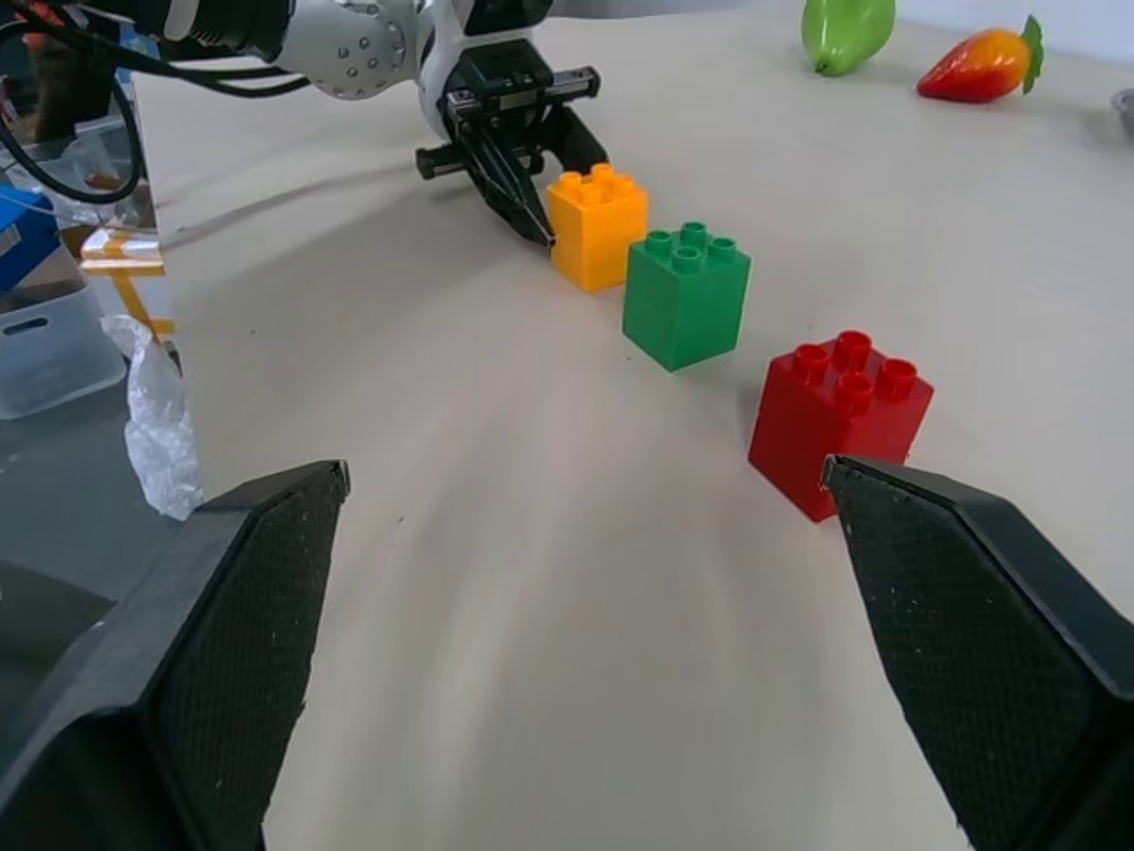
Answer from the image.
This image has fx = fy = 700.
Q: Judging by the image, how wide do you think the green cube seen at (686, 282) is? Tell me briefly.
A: Approximately 42mm.
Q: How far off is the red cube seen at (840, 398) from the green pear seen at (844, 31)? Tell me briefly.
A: approx 547mm
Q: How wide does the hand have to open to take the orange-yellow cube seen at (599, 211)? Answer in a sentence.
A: It measures about 39mm.
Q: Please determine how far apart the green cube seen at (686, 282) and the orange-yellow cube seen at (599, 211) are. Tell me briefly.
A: Somewhere around 64mm.
